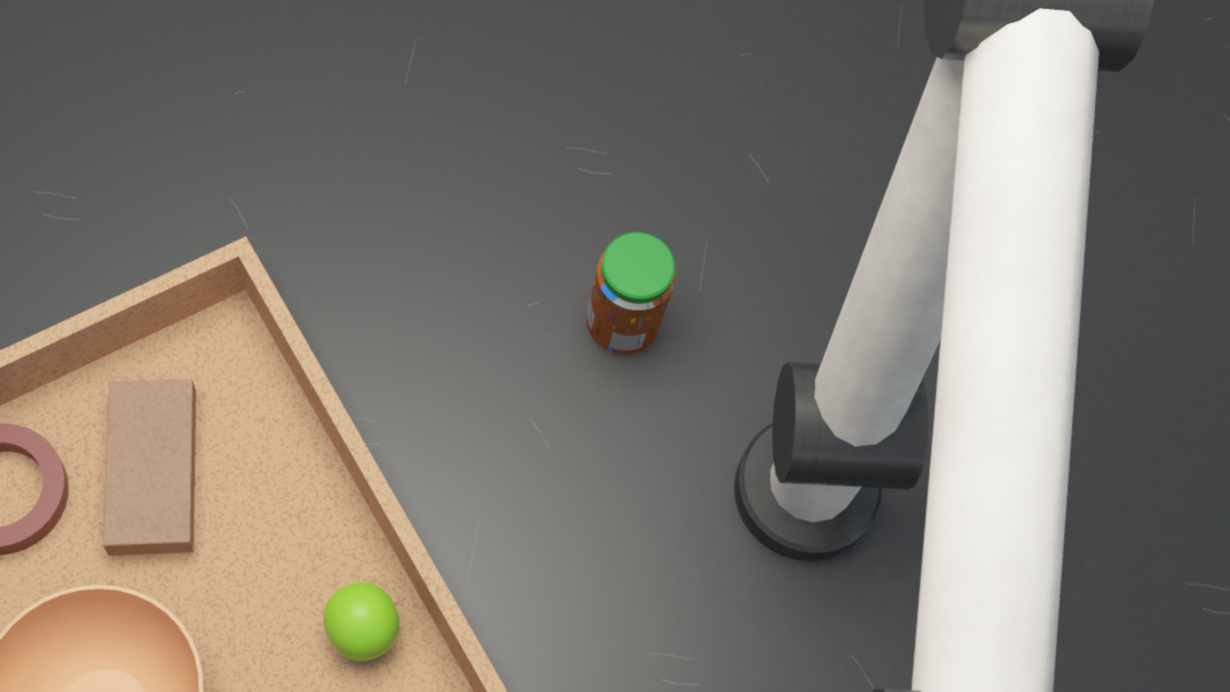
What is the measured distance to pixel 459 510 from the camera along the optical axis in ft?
5.203

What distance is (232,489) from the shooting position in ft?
5.145

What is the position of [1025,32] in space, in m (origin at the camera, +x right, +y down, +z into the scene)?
(0.230, -0.175, 1.002)

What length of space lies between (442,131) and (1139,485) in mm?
739

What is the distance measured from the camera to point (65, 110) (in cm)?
169.6

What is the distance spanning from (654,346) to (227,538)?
0.423 m

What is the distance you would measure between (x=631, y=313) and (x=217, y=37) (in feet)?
1.692

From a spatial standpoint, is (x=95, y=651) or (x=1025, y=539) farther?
(x=95, y=651)

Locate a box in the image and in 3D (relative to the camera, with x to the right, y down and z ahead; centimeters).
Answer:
[150,467], at (-39.8, 10.4, 153.5)

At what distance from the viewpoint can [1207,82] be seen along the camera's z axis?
184.9 centimetres

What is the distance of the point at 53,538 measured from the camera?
5.034 ft

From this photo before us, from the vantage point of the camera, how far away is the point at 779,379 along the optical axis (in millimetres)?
1487

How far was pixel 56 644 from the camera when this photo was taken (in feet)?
4.846

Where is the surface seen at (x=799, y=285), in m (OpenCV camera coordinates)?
(0.176, -0.057, 1.708)

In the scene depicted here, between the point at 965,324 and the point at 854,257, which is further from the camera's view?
the point at 854,257

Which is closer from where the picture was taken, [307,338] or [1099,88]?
[307,338]

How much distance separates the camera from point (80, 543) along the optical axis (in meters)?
1.535

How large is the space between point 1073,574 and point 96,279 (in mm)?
928
